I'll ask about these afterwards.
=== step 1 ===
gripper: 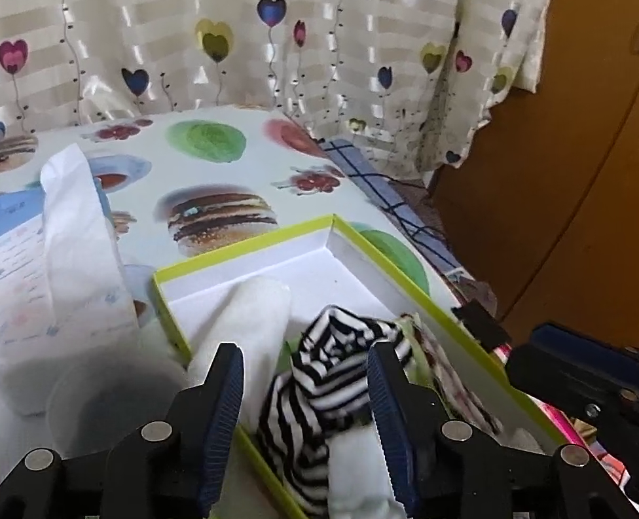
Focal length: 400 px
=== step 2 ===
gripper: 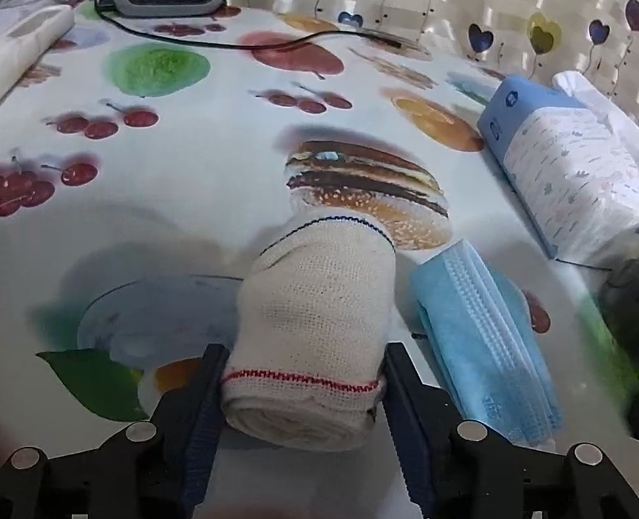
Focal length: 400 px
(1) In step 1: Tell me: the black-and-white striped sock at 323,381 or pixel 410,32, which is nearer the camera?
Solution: the black-and-white striped sock at 323,381
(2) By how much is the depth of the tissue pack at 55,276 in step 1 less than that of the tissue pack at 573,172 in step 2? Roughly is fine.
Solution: 4 cm
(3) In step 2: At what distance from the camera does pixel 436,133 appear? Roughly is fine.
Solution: approx. 28 cm
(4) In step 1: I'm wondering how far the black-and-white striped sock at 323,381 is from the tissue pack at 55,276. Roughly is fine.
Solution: approx. 14 cm
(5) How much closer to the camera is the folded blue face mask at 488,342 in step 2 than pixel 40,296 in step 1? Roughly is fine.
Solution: 2 cm
